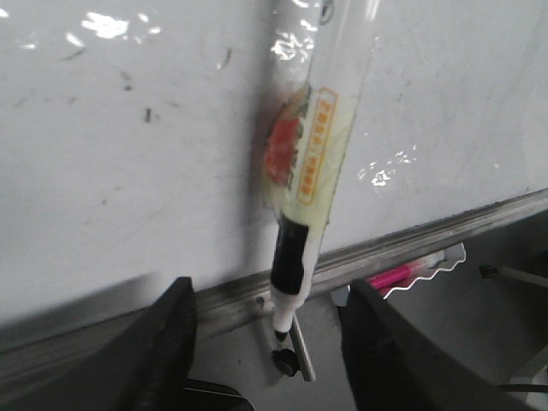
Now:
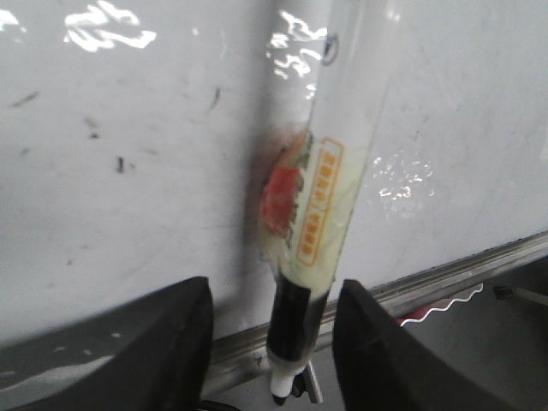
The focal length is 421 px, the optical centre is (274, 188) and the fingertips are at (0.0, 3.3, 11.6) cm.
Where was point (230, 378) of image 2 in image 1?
[237, 319]
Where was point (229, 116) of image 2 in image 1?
[238, 75]
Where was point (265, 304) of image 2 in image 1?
[267, 251]
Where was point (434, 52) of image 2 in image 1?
[415, 21]
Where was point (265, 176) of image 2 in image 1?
[269, 130]
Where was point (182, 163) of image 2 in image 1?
[198, 115]
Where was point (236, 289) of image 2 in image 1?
[241, 237]
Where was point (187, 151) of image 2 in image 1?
[202, 105]
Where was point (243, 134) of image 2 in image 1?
[249, 92]
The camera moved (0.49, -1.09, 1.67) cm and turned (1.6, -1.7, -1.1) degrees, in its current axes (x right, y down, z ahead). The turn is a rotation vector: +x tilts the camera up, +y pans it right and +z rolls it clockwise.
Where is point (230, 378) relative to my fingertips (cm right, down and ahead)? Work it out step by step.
In image 1: (237, 319)
Lens distortion: small
Without the rotation = (237, 319) rotated by (-1.6, 1.7, 1.1) degrees = (247, 331)
Shift in y = 331 − 378 = -47 px
Pixels from centre = 331 − 188 = 143 px
Depth = (focal length × move down − pixels from centre × move ahead) / shift = (421 × (-1.09) − 143 × 1.67) / (-47) = (-458.89 − 238.81) / (-47) = -697.7 / (-47) = 14.8 cm
Right of the camera = (x − centre x) × depth / focal length = (230 − 274) × 14.8 / 421 = -1.5 cm
Down from the camera = (y − centre y) × depth / focal length = (378 − 188) × 14.8 / 421 = 6.7 cm
Offset = (right, down, depth) − fingertips = (-1.5, 6.7, 14.8) − (0.0, 3.3, 11.6) = (-1.5, 3.4, 3.2) cm
Is that point where the fingertips would close? no
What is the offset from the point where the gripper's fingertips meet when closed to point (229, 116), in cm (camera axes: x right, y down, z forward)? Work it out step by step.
In image 1: (238, 75)
Lens distortion: small
Without the rotation = (238, 75) rotated by (-1.6, 1.7, 1.1) degrees = (253, 87)
Shift in y = 87 − 116 = -29 px
Pixels from centre = 87 − 188 = -101 px
Depth = (focal length × move down − pixels from centre × move ahead) / shift = (421 × (-1.09) − (-101) × 1.67) / (-29) = (-458.89 − (-168.67)) / (-29) = -290.22 / (-29) = 10.0 cm
Right of the camera = (x − centre x) × depth / focal length = (229 − 274) × 10.0 / 421 = -1.1 cm
Down from the camera = (y − centre y) × depth / focal length = (116 − 188) × 10.0 / 421 = -1.7 cm
Offset = (right, down, depth) − fingertips = (-1.1, -1.7, 10.0) − (0.0, 3.3, 11.6) = (-1.1, -5.0, -1.6) cm
Is that point where the fingertips would close? no
